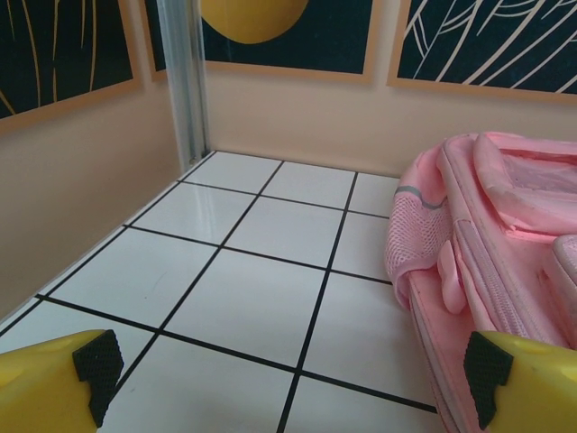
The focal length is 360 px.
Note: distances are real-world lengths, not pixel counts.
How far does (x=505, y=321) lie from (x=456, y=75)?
34.0 centimetres

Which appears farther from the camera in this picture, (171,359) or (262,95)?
(262,95)

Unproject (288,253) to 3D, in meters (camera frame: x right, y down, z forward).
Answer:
(0.001, 0.031, 0.321)

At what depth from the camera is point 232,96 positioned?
49.8 centimetres

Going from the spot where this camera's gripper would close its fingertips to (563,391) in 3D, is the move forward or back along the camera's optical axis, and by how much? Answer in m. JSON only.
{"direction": "back", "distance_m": 0.030}

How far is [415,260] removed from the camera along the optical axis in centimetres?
24.9

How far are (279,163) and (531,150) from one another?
28.1 cm

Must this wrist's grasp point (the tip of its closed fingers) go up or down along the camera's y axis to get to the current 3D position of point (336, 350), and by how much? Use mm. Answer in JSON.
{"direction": "down", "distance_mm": 53}

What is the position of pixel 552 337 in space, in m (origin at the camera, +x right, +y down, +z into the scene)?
(0.117, 0.052, 0.156)

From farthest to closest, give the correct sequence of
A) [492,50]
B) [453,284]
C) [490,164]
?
[492,50], [490,164], [453,284]

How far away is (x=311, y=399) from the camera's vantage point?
0.681ft

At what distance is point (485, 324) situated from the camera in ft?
0.562

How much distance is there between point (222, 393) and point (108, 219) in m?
0.260

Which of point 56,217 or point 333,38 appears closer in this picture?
point 56,217

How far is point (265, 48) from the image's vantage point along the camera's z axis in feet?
1.500

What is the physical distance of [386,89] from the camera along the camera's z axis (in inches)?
17.30

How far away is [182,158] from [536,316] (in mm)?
451

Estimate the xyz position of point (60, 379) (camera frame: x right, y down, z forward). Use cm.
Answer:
(-4.6, 3.3, 7.2)

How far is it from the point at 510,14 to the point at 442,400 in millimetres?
392

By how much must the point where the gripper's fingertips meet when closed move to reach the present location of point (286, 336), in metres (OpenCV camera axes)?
(-0.002, 0.047, 0.150)

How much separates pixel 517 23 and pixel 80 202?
485mm

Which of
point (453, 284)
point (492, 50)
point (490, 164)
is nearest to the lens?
point (453, 284)

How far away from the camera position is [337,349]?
23.7 cm

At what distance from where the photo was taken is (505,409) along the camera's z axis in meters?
0.079

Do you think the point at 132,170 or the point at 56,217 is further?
the point at 132,170

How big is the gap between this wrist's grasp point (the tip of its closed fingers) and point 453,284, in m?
0.143

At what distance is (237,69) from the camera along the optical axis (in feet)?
1.578
